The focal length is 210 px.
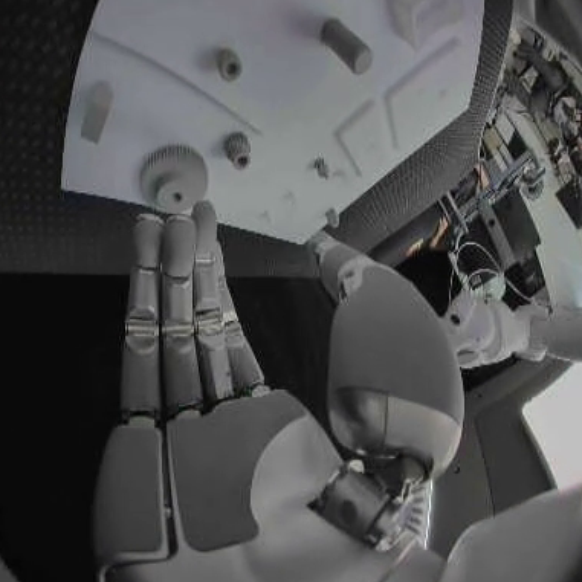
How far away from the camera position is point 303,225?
0.350 meters

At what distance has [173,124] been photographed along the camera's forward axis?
115 millimetres

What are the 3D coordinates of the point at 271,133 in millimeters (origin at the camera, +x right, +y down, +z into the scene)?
(-16, -114, 164)

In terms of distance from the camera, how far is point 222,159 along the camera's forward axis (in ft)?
0.543

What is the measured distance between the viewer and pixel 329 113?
16.6 centimetres

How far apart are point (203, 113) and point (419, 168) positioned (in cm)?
42.0

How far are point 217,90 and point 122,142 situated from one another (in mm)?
79

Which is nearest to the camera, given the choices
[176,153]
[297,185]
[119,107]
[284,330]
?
[119,107]

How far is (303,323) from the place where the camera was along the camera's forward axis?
114.2cm

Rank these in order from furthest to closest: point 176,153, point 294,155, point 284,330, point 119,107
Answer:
point 284,330
point 294,155
point 176,153
point 119,107

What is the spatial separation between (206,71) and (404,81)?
19.6 centimetres

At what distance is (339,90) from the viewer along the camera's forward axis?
0.473 ft

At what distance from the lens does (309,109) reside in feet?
0.500

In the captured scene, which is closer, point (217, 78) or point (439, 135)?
point (217, 78)

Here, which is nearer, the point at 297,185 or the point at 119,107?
the point at 119,107

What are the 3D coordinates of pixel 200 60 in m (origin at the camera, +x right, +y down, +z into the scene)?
(-0.049, -0.106, 0.080)

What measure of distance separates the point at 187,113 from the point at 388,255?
1483mm

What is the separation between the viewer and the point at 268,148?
0.179 meters

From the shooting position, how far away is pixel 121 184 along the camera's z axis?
5.05 inches

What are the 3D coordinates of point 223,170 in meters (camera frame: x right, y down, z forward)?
(-0.064, -0.094, 0.178)

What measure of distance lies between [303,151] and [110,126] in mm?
181

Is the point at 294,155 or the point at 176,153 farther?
the point at 294,155

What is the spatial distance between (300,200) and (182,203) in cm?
17.1
